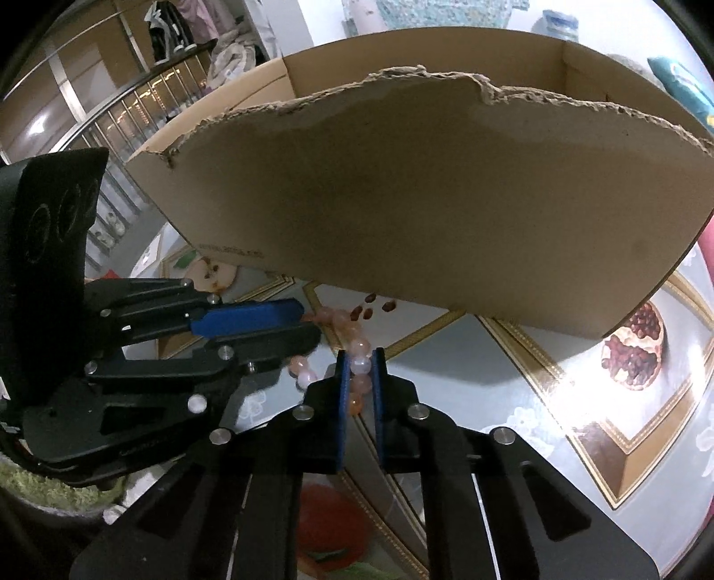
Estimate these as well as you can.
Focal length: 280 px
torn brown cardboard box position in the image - 424,200
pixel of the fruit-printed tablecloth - 513,383
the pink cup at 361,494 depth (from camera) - not visible
